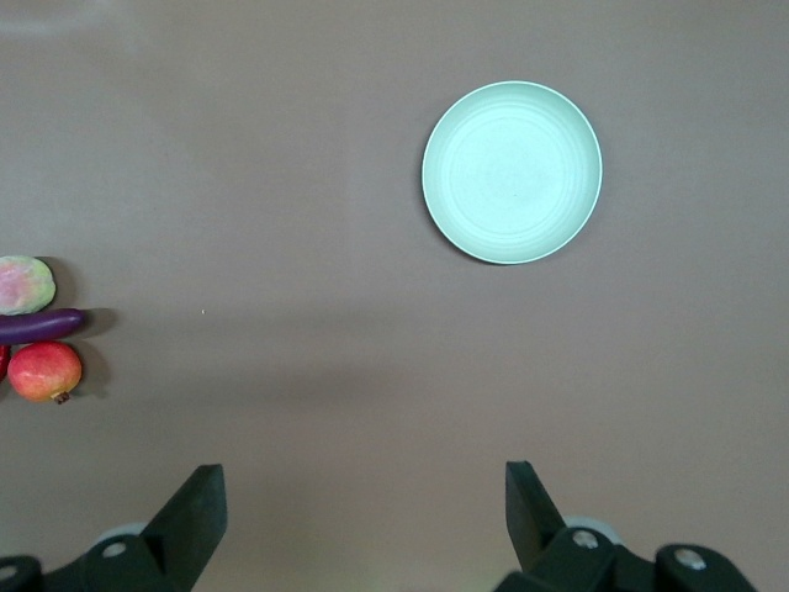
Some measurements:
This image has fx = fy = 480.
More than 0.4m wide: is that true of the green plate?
no
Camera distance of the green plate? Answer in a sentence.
It's about 0.613m away.
